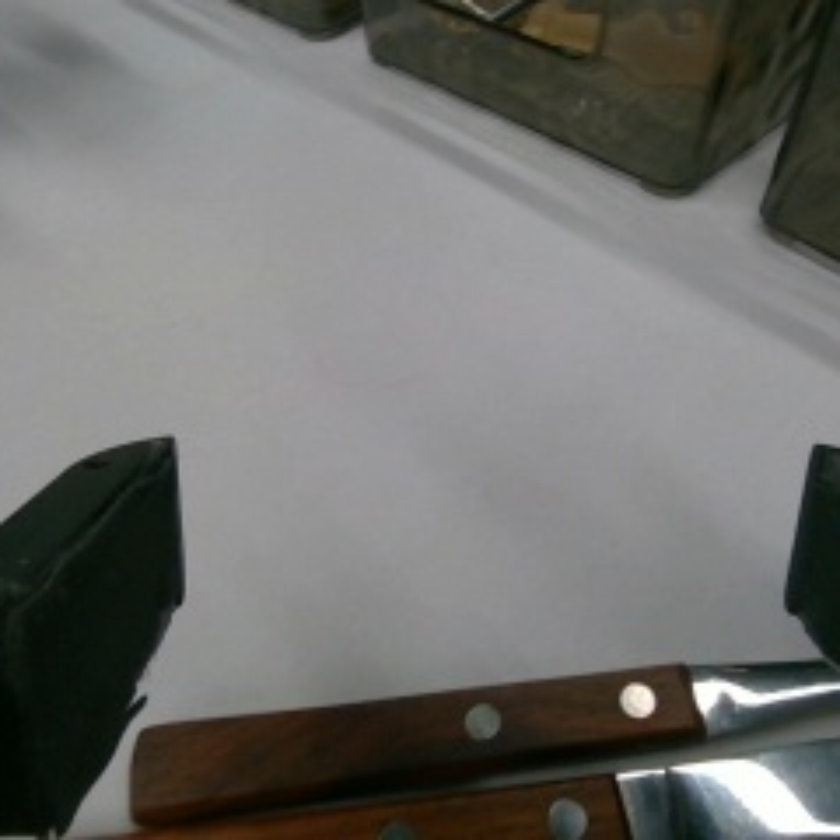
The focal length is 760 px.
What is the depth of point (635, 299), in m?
0.20
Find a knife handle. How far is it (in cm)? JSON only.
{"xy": [232, 764], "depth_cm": 12.8}
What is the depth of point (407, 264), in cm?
22.1
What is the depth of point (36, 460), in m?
0.19
